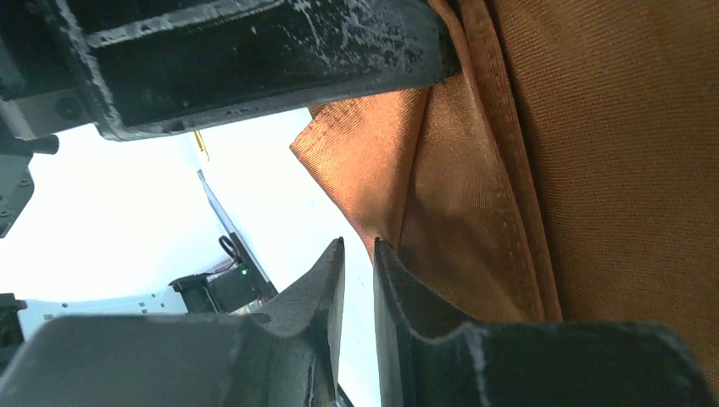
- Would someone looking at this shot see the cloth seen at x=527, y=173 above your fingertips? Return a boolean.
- True
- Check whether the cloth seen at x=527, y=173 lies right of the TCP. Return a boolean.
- True
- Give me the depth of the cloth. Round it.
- 8 cm
